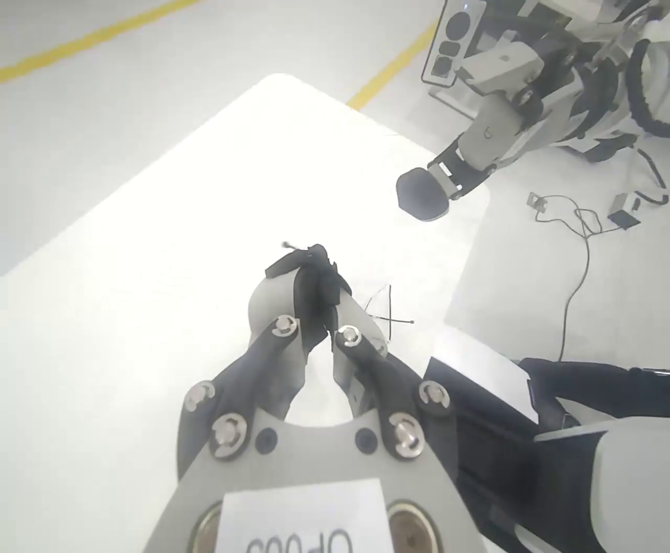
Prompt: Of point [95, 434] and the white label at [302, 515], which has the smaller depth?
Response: The white label at [302, 515].

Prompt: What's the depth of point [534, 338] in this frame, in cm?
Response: ~115.1 centimetres.

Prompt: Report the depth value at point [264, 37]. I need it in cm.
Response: ~167.2 centimetres.

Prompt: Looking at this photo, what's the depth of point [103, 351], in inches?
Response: ~12.3 inches.

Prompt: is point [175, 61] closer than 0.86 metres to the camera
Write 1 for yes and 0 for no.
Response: 0

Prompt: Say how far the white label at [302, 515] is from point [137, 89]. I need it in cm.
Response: ~203.1 centimetres.

